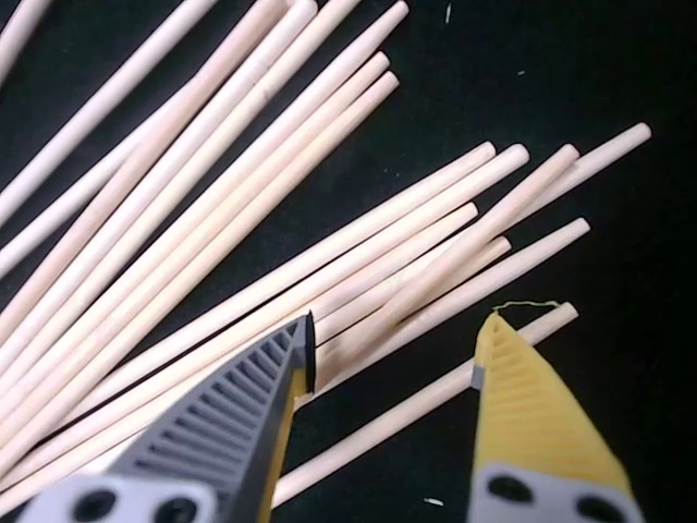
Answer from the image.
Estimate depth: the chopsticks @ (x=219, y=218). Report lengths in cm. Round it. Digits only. 14
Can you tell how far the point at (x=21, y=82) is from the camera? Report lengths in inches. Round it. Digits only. 6
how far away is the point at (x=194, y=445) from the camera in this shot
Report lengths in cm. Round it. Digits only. 8
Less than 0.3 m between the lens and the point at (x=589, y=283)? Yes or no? Yes
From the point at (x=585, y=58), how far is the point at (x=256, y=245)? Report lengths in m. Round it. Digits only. 0.10
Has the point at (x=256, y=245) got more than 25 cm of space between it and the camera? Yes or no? No
